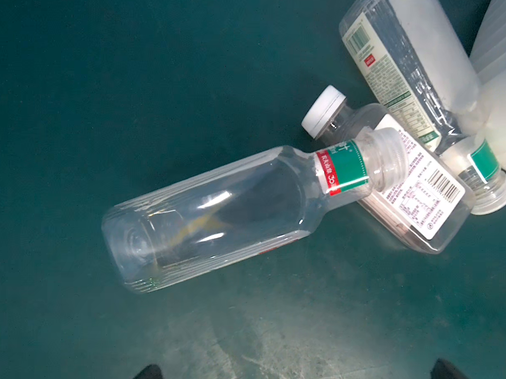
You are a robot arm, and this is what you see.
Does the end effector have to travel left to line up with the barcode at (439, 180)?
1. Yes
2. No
2
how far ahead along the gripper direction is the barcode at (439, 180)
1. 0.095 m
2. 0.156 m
2
